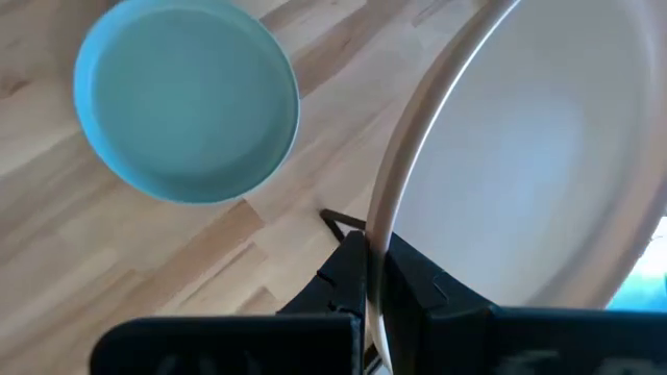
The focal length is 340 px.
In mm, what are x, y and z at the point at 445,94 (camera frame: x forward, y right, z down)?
(86, 27, -24)

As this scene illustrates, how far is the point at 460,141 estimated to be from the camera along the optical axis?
0.397 ft

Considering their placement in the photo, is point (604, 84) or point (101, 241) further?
point (101, 241)

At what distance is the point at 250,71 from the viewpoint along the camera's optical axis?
33.5 centimetres

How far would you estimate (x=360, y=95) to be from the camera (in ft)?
1.33

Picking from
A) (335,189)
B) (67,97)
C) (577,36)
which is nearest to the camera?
(577,36)

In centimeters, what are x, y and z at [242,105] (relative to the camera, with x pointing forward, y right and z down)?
(33.7, -9.7, -8.3)

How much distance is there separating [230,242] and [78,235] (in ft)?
0.42

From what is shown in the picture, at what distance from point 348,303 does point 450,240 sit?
0.09 metres

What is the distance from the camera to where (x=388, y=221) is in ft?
0.29

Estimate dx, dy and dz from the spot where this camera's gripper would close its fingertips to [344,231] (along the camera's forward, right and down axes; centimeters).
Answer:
(30.7, -0.4, 3.5)

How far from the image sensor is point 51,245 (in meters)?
0.28

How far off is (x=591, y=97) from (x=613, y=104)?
0.060 ft

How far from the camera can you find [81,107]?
262 millimetres

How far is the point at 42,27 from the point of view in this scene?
257 mm

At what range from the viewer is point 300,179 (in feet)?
1.25

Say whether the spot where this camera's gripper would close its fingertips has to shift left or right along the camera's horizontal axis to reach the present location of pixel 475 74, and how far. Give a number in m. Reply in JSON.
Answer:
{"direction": "right", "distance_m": 0.035}

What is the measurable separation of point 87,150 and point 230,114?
0.407 ft

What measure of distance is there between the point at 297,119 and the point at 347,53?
107mm

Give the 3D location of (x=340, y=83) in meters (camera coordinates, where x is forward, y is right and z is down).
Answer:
(0.389, 0.001, -0.120)

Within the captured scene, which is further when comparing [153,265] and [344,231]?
[344,231]

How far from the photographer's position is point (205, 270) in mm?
341

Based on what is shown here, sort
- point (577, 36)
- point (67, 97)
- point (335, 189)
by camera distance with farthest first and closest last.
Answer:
point (335, 189), point (67, 97), point (577, 36)

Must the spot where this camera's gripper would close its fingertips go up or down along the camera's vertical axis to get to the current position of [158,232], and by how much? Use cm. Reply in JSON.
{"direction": "down", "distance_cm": 2.3}

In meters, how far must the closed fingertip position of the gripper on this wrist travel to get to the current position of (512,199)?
0.08

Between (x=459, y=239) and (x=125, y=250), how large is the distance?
11.64 inches
